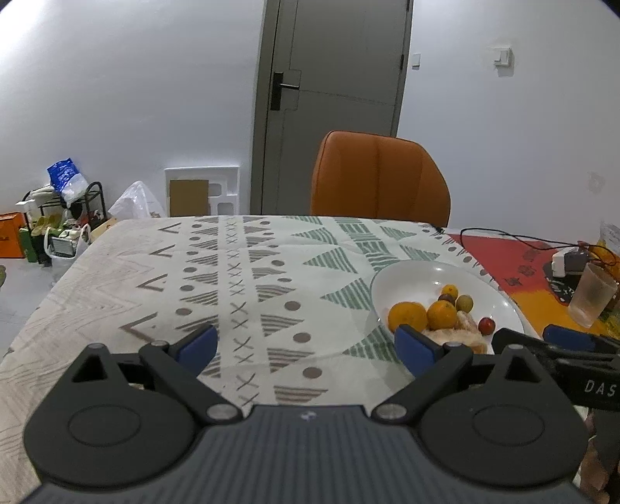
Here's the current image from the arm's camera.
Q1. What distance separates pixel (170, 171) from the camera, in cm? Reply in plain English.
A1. Relative to the camera, pixel (170, 171) sits at a depth of 155.3 cm.

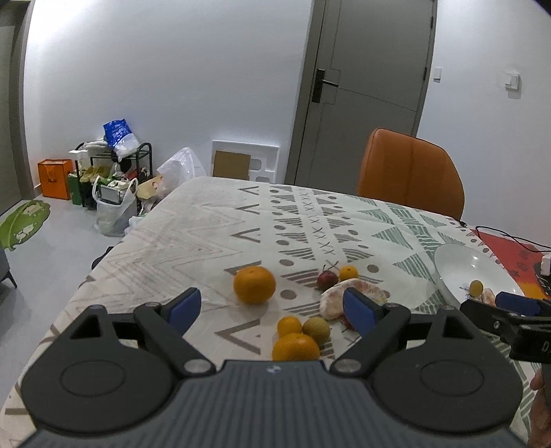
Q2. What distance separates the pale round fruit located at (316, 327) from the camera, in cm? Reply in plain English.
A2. Relative to the camera, the pale round fruit located at (316, 327) sits at a depth of 22.7 cm.

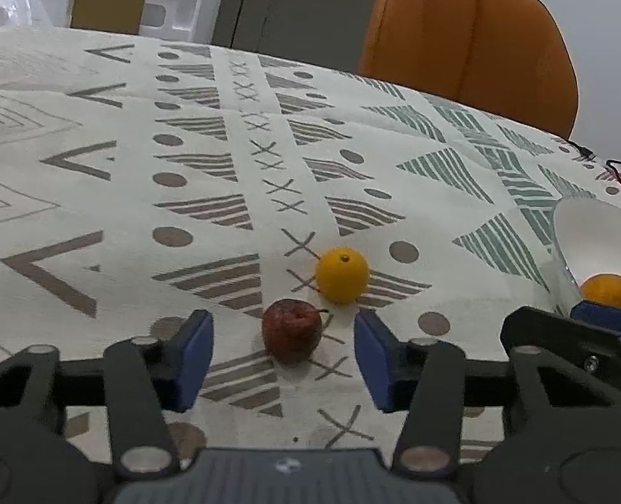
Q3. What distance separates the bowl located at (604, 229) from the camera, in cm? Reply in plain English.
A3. Relative to the camera, the bowl located at (604, 229) sits at a depth of 32.7 cm.

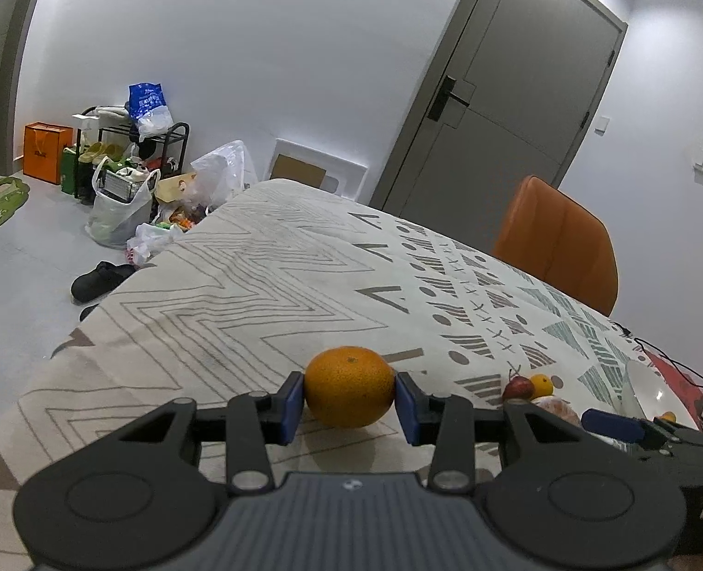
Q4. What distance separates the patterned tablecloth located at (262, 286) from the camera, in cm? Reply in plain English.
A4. Relative to the camera, the patterned tablecloth located at (262, 286) sits at a depth of 23.8 cm.

